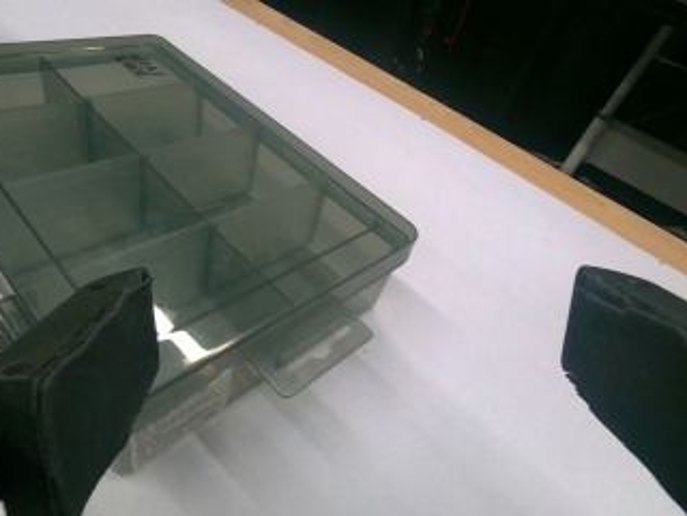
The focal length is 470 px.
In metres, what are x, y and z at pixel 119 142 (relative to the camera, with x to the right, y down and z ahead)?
(-0.097, -0.050, 0.196)

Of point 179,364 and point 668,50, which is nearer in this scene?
point 179,364

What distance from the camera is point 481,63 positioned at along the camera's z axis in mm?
1675

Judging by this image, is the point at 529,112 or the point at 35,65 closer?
the point at 35,65

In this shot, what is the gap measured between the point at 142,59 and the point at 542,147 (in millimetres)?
1631

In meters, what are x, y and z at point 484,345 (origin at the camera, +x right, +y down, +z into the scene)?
(0.065, 0.041, 0.221)

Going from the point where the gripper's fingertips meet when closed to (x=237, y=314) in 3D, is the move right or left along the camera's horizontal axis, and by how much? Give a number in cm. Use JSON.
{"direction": "left", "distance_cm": 3.4}

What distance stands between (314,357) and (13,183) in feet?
0.388

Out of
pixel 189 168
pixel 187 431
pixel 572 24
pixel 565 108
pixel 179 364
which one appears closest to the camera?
pixel 179 364

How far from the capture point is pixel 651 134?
139.9 cm

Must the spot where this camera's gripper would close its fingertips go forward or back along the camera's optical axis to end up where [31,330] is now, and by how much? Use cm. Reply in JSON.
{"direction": "back", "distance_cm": 4.7}

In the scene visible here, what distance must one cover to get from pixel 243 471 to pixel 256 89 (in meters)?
0.284

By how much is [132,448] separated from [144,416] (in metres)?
0.016

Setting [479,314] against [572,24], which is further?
[572,24]

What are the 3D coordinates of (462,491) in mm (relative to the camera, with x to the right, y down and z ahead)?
(42, 82, 167)

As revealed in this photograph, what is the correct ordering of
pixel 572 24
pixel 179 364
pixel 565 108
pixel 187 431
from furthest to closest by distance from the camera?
pixel 565 108 > pixel 572 24 > pixel 187 431 > pixel 179 364

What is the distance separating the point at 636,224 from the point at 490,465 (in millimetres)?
302

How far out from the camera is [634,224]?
392mm

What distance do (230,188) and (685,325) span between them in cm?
20.8

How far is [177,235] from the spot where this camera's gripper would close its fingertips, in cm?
7.8

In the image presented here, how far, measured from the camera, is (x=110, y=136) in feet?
0.655

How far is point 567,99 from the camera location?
5.068ft

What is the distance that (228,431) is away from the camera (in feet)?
0.518

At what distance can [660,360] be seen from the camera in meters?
0.072

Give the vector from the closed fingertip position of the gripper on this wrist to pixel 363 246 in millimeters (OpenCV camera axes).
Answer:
(5, -11, 64)

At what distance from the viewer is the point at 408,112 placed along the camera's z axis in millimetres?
388

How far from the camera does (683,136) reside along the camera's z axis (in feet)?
4.581
